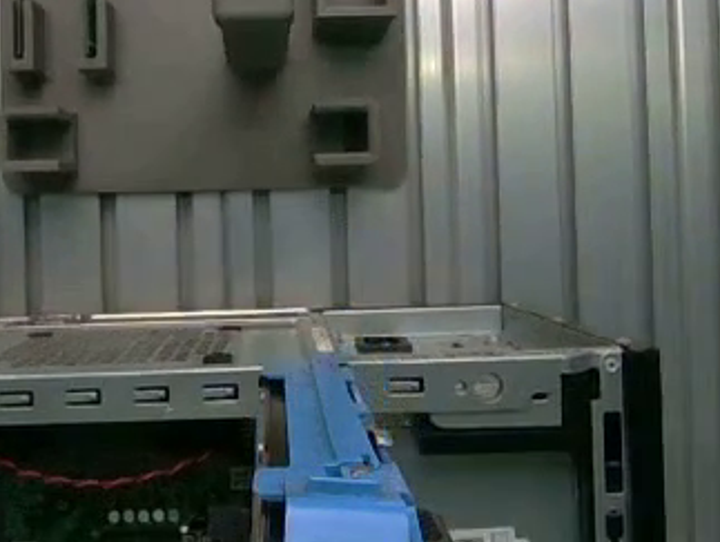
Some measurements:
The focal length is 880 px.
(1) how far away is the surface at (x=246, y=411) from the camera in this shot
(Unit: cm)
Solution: 28.6 centimeters
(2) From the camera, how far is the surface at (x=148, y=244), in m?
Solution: 0.449 meters
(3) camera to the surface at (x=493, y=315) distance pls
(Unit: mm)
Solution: 460 millimeters
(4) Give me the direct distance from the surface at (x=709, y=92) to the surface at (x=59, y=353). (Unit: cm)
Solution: 35.6 centimeters
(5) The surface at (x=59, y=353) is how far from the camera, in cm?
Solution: 32.1 centimeters
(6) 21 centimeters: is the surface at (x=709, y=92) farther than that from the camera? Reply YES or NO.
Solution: YES
